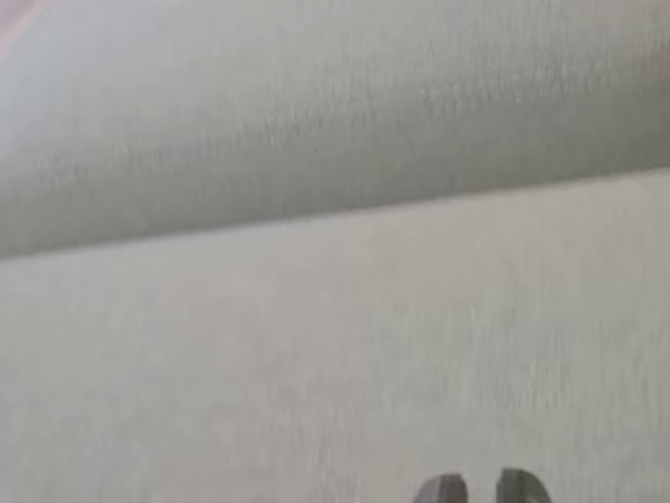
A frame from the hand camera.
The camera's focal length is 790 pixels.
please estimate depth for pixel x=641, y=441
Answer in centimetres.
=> 19.7cm
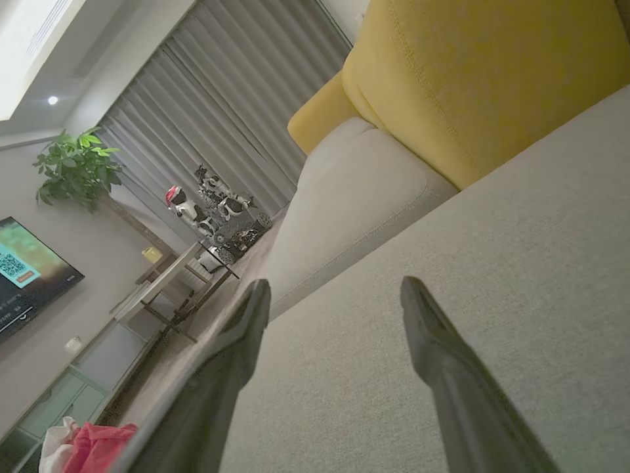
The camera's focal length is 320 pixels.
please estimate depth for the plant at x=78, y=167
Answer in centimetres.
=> 318.9cm
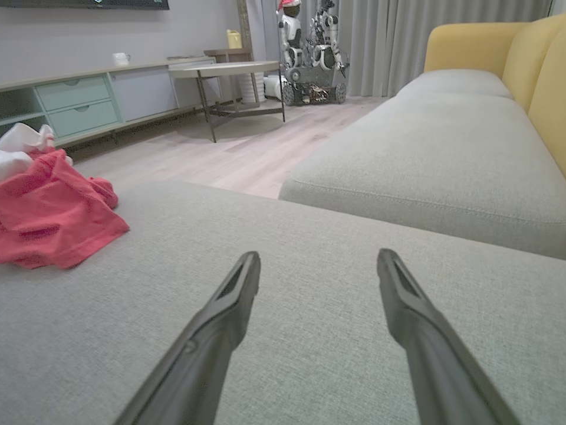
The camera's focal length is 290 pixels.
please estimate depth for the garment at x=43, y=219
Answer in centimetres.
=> 34.8cm
